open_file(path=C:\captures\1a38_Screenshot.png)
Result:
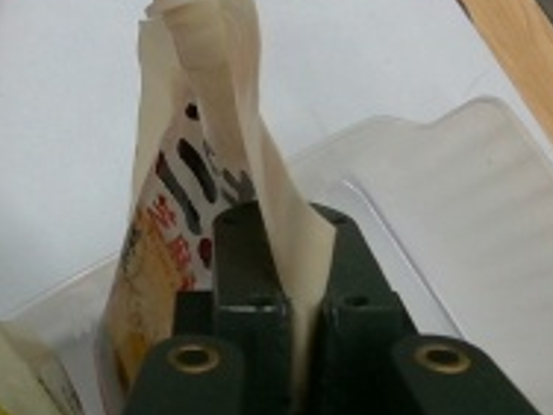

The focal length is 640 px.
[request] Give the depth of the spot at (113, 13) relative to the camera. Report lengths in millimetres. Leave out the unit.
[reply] 309
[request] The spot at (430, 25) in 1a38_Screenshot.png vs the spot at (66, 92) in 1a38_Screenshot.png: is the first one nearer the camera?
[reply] nope
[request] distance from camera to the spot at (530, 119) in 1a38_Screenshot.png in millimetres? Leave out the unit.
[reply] 394
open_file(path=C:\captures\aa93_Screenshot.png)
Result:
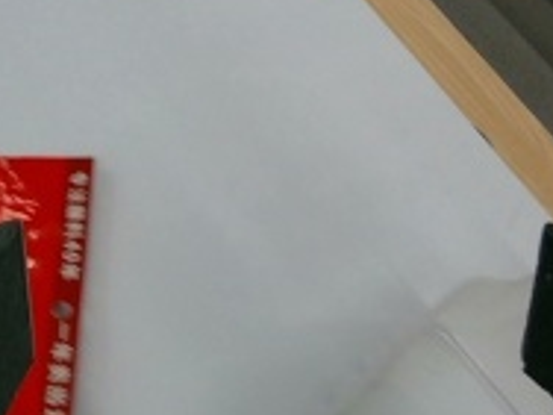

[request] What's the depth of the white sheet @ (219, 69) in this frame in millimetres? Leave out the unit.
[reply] 385
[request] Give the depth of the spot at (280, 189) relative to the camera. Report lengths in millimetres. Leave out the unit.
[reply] 363
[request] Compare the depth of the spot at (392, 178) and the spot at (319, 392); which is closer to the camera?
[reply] spot at (319, 392)
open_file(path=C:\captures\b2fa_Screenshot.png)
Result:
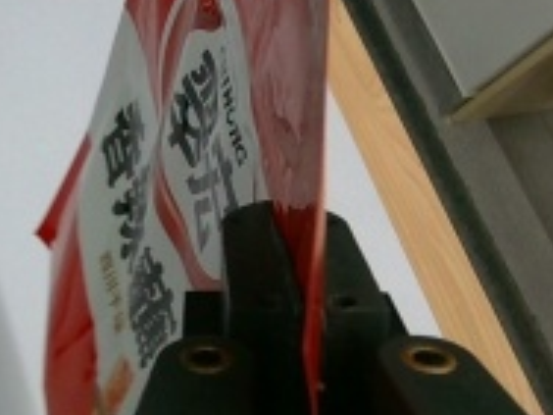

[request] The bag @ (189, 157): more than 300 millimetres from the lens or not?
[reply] nope
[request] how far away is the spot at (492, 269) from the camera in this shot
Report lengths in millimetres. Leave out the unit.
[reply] 1498
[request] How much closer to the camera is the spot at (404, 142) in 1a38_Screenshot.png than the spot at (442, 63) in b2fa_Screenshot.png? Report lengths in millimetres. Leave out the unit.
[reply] 1298
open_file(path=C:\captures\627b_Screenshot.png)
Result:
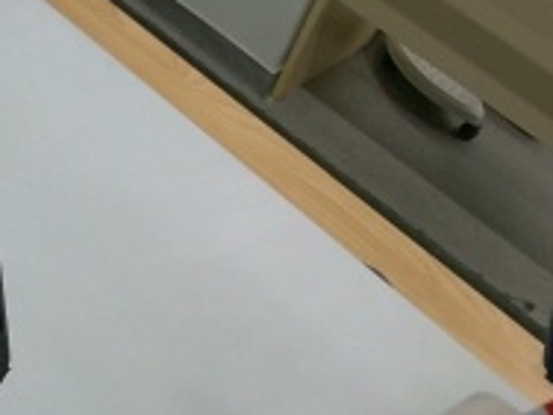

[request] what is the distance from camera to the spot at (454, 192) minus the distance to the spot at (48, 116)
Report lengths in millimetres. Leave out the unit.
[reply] 1296
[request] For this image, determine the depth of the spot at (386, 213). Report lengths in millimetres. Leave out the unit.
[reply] 1580
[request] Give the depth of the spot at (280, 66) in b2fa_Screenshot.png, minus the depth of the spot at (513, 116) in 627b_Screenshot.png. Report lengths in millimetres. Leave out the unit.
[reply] -1357
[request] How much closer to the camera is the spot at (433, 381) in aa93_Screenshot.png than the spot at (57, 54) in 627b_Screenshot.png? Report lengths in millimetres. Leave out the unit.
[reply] 164
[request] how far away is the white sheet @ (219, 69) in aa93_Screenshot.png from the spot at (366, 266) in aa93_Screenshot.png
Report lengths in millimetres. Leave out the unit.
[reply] 146
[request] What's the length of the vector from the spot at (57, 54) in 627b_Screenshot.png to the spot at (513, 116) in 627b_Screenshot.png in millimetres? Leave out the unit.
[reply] 1169
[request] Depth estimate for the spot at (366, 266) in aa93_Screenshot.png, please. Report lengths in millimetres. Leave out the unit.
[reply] 362
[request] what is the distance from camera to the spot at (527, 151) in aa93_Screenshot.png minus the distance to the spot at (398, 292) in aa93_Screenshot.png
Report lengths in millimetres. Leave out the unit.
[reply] 130
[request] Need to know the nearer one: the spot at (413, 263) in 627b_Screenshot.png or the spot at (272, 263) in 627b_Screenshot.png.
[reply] spot at (272, 263) in 627b_Screenshot.png
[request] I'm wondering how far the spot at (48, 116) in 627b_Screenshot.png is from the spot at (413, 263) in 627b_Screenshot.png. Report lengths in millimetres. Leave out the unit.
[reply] 313
